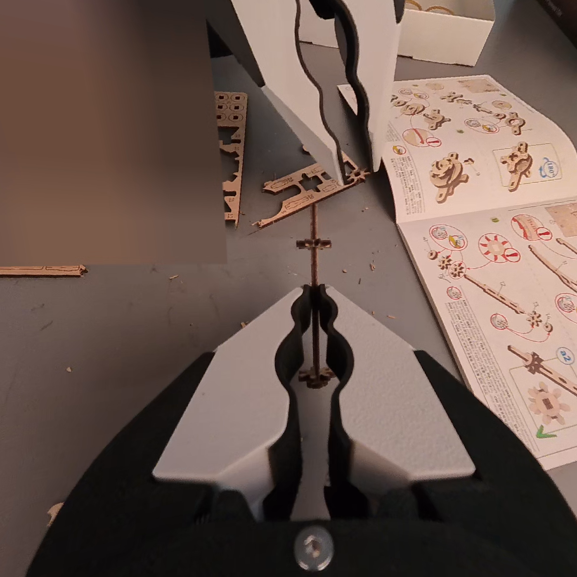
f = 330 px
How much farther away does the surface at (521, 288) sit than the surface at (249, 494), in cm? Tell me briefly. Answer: 12 centimetres farther.
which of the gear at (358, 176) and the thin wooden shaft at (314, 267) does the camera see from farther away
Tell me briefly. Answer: The gear is further away.
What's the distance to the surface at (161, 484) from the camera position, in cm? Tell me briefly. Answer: Roughly 6 centimetres.
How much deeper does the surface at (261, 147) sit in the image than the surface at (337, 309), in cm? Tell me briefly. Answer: The surface at (261, 147) sits 14 centimetres further back.
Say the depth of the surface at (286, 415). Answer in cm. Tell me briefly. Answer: Maybe 7 centimetres.
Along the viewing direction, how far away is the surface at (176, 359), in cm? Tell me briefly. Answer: I'd say 17 centimetres.
